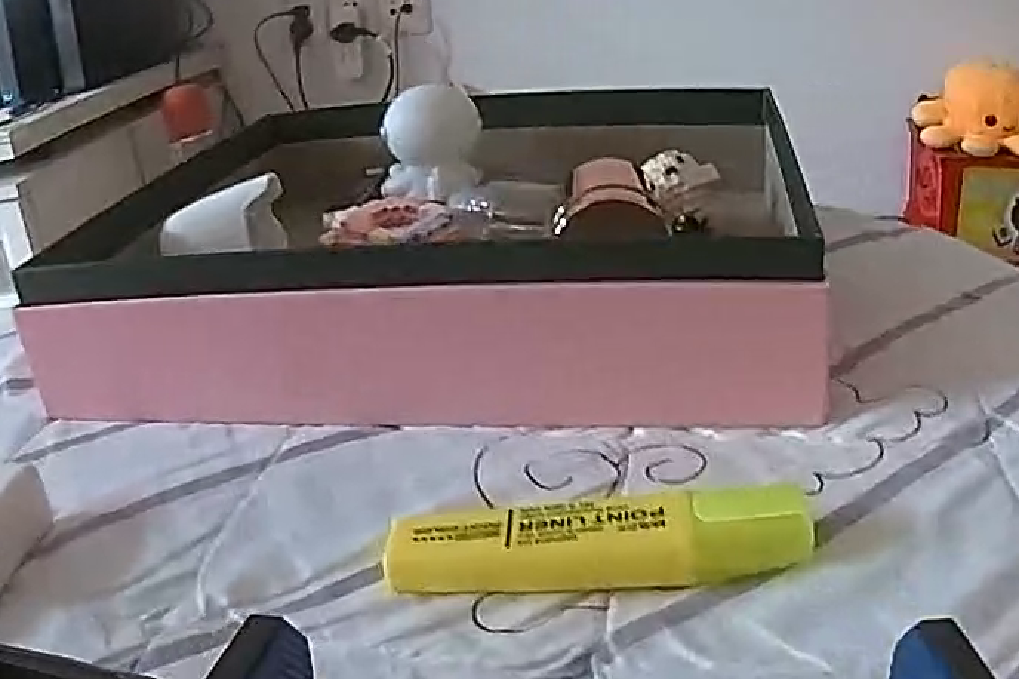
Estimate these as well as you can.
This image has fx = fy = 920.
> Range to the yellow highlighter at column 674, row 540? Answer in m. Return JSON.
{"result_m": 0.207}
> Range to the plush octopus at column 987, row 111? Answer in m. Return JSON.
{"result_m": 1.085}
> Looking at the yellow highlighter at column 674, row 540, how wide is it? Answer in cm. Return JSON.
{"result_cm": 2.2}
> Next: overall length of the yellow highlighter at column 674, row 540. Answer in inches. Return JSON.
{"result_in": 4.0}
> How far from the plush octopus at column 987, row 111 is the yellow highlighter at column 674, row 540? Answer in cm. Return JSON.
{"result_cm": 108.8}
